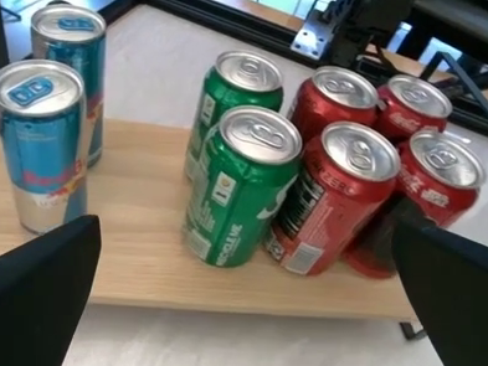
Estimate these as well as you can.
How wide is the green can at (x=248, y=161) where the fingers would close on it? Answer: 6.1 cm
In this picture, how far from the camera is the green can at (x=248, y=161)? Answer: 24.4 cm
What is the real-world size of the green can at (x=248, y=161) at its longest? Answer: 12.5 cm
